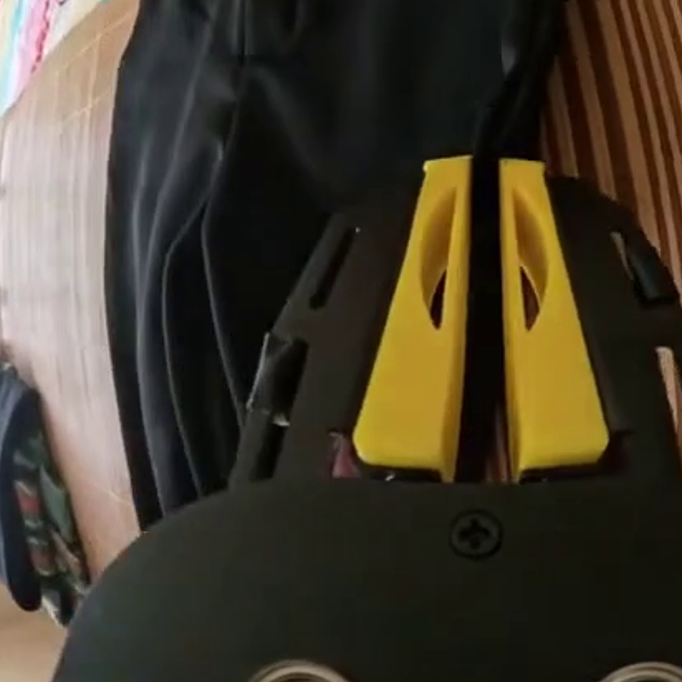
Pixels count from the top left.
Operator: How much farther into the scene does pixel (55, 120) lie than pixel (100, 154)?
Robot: Approximately 4.0 in.
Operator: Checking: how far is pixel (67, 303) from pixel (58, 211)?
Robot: I get 4.7 in.
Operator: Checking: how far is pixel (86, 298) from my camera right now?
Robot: Around 20.6 in.
